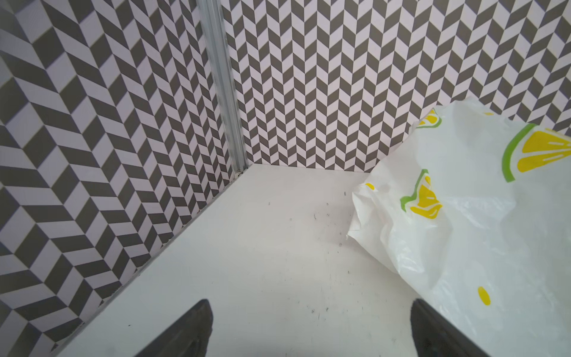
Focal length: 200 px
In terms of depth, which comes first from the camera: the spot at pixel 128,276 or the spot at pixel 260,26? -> the spot at pixel 128,276
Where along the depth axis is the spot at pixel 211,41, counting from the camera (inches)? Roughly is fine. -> 16 in
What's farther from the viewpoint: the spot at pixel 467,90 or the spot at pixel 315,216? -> the spot at pixel 467,90
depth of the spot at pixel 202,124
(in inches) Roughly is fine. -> 17 in
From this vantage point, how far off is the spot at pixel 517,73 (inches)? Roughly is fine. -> 14 in
